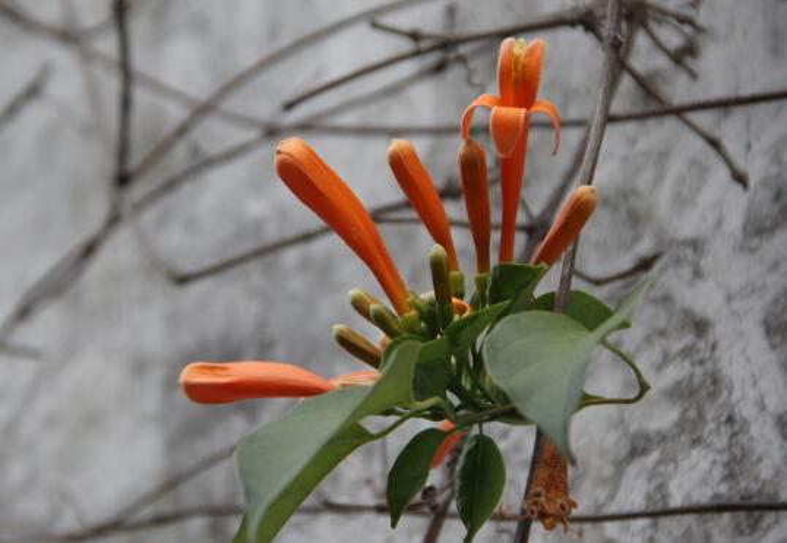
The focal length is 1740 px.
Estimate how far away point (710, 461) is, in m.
0.583
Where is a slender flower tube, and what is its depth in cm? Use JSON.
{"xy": [514, 123], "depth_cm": 47.5}
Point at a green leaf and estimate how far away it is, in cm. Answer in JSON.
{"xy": [547, 363], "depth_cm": 41.6}
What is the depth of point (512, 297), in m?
0.475
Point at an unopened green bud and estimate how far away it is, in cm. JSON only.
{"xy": [357, 346], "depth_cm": 50.0}
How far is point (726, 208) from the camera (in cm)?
63.3
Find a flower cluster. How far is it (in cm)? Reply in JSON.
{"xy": [439, 258], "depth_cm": 48.3}
